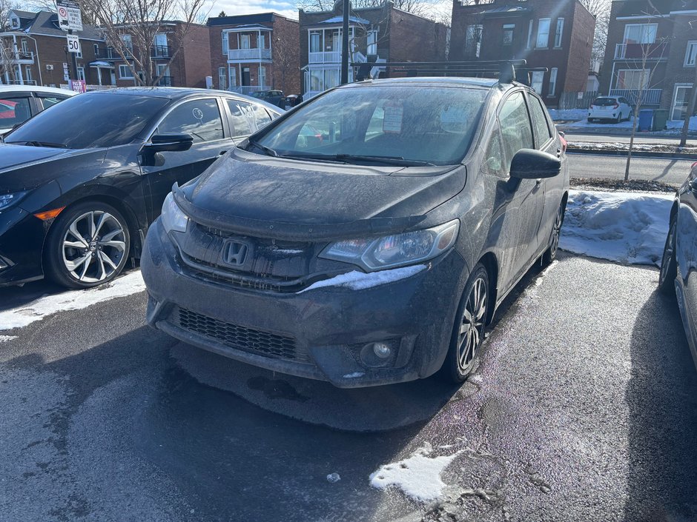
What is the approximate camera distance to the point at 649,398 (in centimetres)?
329

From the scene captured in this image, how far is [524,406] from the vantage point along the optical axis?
10.4 ft

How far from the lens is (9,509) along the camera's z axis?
229 cm

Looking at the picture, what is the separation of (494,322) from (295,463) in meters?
2.22

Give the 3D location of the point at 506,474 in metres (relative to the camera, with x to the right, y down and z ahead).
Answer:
(0.73, 0.99, 2.60)

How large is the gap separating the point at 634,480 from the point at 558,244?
4.31 meters

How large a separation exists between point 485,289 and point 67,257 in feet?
11.0

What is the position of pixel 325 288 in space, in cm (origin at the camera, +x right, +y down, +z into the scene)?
(-11, 13, 266)

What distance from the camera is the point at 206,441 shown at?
278cm

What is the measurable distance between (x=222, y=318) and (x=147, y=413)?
0.68 m

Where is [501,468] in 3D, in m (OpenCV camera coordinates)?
(0.72, 0.98, 2.63)

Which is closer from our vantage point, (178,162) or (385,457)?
(385,457)

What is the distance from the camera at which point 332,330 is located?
267cm

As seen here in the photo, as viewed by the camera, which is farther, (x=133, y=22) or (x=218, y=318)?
(x=133, y=22)

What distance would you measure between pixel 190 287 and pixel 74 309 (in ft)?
6.08

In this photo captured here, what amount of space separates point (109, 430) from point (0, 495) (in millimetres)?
544

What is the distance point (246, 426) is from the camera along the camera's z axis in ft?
9.55

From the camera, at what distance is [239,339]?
2.94 meters

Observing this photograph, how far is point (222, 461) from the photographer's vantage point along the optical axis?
2635mm

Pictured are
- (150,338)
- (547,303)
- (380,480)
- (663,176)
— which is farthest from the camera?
(663,176)

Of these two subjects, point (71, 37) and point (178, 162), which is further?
point (71, 37)

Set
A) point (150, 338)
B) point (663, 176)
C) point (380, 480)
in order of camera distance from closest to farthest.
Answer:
point (380, 480)
point (150, 338)
point (663, 176)

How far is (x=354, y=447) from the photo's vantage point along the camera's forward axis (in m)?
2.77
